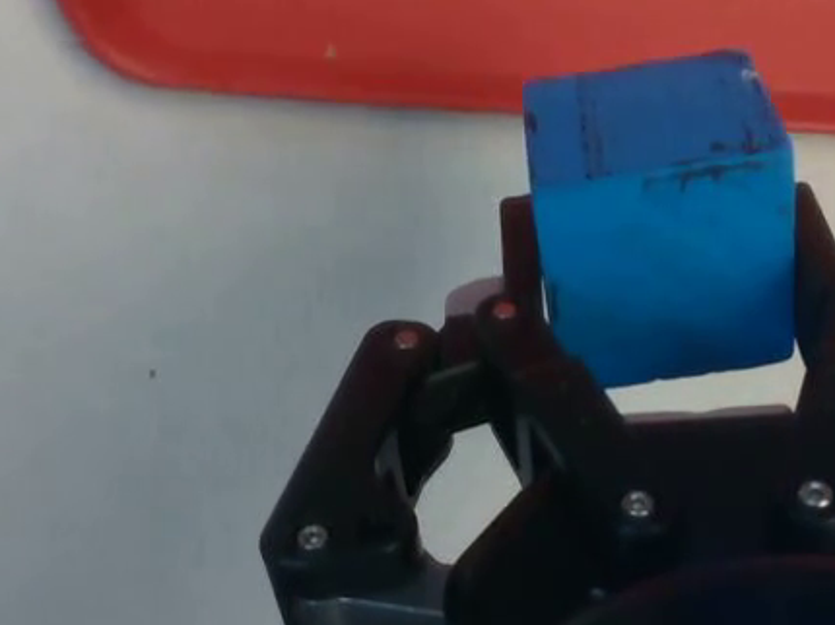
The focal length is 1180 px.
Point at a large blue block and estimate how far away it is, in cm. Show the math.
Position in the image: (661, 212)
Edge pixels: (538, 237), (796, 202)
Size in pixels = sqrt((796 - 538)^2 + (237 - 202)^2) = 260 px
Actual size: about 4.2 cm
Depth = focal length * actual size / size in pixels = 1180 * 4.2 / 260 = 19.1 cm
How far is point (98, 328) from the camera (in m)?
0.392
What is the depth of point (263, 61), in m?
0.354
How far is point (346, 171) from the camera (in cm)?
37.7
